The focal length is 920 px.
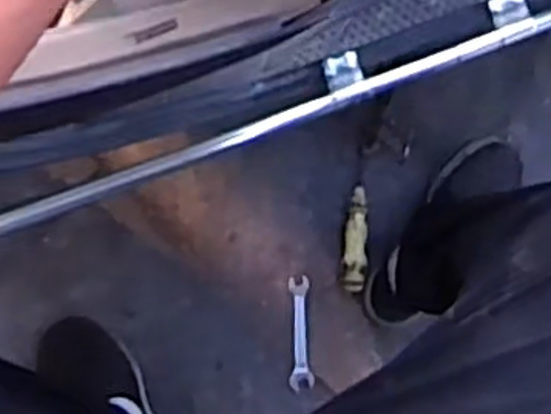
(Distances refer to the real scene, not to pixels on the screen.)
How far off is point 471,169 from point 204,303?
37.6 cm

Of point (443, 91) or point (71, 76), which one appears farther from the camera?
point (443, 91)

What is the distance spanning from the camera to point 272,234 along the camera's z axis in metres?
1.158

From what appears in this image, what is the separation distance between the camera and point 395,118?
3.843 ft

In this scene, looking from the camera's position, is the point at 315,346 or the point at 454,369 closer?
the point at 454,369

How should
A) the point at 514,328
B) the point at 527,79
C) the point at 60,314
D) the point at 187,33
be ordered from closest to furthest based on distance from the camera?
the point at 187,33
the point at 514,328
the point at 60,314
the point at 527,79

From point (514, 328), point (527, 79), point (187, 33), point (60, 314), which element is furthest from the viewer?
point (527, 79)

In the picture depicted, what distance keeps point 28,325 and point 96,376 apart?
0.185m

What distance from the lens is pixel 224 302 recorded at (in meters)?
1.142

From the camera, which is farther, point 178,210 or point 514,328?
point 178,210

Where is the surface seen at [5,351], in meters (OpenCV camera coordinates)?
(-0.320, 0.171, 1.099)

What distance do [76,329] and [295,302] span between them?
10.85 inches

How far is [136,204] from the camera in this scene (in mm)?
1133

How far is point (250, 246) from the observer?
1154 millimetres

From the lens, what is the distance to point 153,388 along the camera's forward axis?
43.59 inches

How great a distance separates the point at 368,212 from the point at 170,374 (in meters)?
0.315

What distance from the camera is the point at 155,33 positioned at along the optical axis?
442 millimetres

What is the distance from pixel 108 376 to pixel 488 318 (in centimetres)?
49.0

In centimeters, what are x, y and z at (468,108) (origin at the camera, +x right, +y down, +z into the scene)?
(25.6, -13.0, 122.3)

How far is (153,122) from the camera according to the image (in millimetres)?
824

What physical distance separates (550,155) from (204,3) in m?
0.913

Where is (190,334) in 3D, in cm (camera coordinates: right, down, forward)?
(-10.4, 15.5, 112.9)

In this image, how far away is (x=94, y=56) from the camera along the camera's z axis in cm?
45.1
